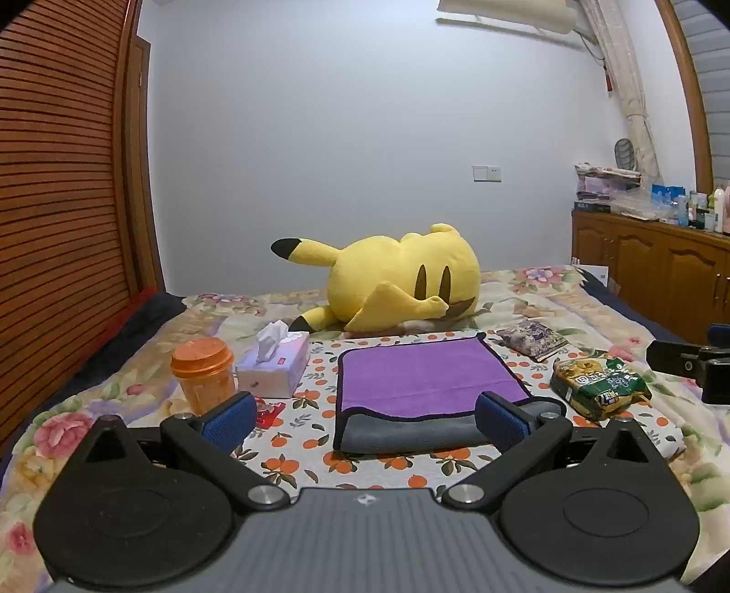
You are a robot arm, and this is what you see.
**So how far away from us is pixel (365, 233) in this picture (centimetres)? No need to be exact. Say it as you would aloud.**
one hundred eighty-five centimetres

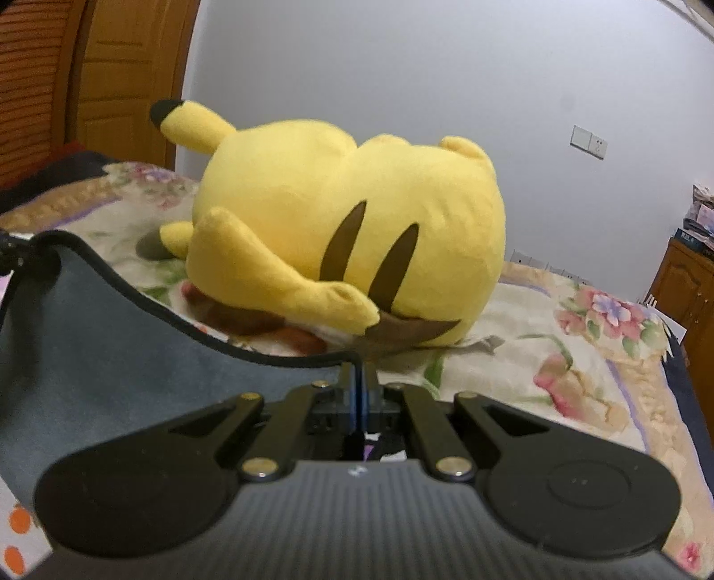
**So how far away from us is pixel (346, 335) in this picture (centimetres)? No need to be exact. Say it as you would aloud.**
thirty-eight centimetres

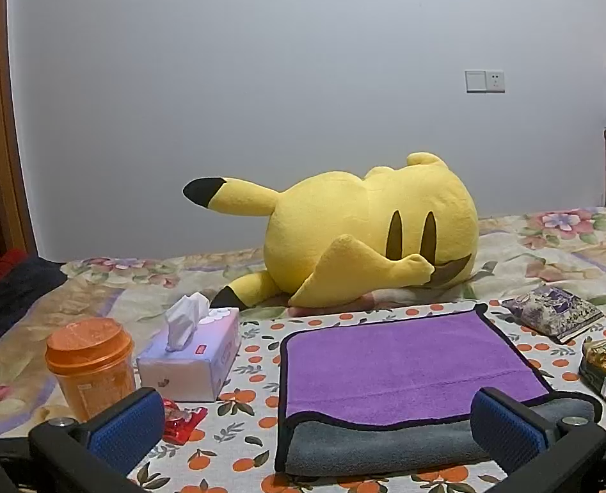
**So how far away from us is pixel (603, 100) in this picture (centimetres)? No need to be exact. Say it as you would aloud.**
one hundred seventy-seven centimetres

